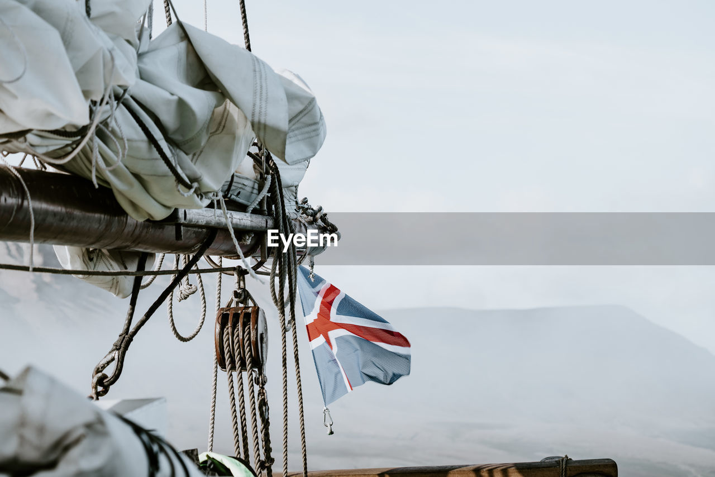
As the crow flies, the wooden pulley block near (x=241, y=324) to the icelandic flag near (x=349, y=340) is 4ft.
From where the picture was taken, the icelandic flag is about 14ft away.
Along the camera's viewing axis, the wooden pulley block is 10ft out.
